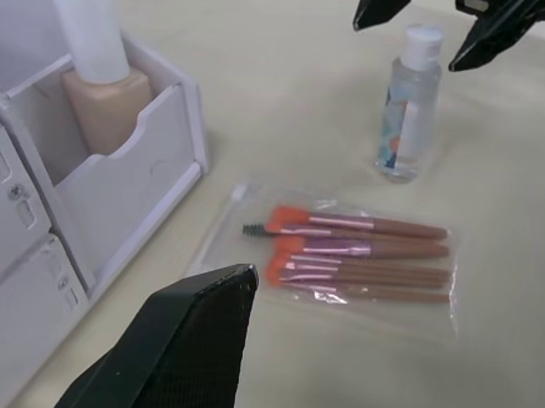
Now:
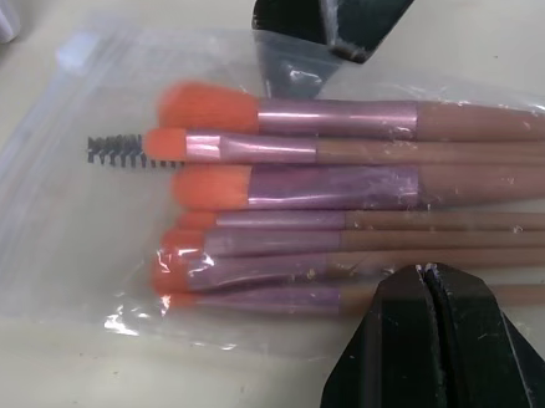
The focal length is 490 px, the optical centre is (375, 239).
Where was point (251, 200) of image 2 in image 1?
[305, 249]
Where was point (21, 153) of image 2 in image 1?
[215, 224]
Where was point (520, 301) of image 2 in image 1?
[406, 295]
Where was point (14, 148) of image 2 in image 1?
[212, 222]
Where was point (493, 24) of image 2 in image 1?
[423, 181]
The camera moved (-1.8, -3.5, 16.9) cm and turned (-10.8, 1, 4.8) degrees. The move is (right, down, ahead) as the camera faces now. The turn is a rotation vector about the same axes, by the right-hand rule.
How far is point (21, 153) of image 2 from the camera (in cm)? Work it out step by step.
Same point in image 1: (215, 224)
Lens distortion: small
Corrected for the turn = (215, 224) rotated by (10.8, -1, -4.8) degrees = (197, 144)
Shift in x = 197 − 21 = 176 px
Pixels from centre = 197 − 375 = -178 px
Depth = (focal length × move right − pixels from centre × move ahead) / shift = (490 × (-1.8) − (-178) × 16.9) / 176 = (-882 − (-3008.2)) / 176 = 2126.2 / 176 = 12.1 cm
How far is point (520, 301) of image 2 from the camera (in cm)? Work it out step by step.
Same point in image 1: (406, 295)
Lens distortion: small
Corrected for the turn = (406, 295) rotated by (10.8, -1, -4.8) degrees = (398, 200)
Shift in x = 398 − 520 = -122 px
Pixels from centre = 398 − 375 = 23 px
Depth = (focal length × move right − pixels from centre × move ahead) / shift = (490 × (-1.8) − 23 × 16.9) / (-122) = (-882 − 388.7) / (-122) = -1270.7 / (-122) = 10.4 cm
